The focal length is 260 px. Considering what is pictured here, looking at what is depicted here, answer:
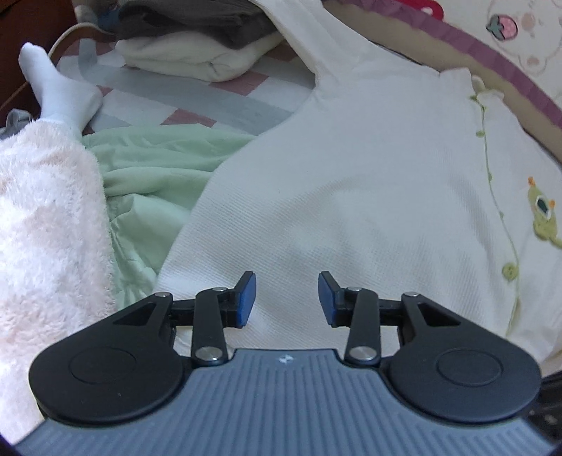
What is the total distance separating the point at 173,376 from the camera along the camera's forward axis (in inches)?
1.93

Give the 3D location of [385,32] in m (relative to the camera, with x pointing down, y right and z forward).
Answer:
(-0.424, 0.218, 0.436)

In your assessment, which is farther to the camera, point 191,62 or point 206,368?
point 191,62

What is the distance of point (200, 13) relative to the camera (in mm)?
246

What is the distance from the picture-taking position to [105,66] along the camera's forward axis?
1.227ft

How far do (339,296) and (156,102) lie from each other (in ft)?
1.176

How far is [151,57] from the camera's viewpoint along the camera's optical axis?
305mm

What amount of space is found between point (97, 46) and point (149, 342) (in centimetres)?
69.2

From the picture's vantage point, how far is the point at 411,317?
79mm

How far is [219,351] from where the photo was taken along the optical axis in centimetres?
6.4

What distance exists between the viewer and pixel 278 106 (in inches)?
12.86

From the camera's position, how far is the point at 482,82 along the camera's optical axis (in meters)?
0.387

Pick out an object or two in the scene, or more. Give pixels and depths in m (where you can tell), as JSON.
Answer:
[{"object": "white sock", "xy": [60, 91]}, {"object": "checked sheet", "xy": [197, 105], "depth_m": 0.316}, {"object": "green embroidered motif", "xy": [544, 217]}, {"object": "cream cardigan", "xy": [351, 195]}, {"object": "pale green garment", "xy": [151, 169]}]

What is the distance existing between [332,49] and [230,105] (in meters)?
0.188

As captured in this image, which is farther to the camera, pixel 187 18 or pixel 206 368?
pixel 187 18

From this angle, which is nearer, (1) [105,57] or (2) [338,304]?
(2) [338,304]

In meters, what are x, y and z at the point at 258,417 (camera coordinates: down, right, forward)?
(0.039, -0.006, 0.041)

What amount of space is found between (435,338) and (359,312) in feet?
0.098
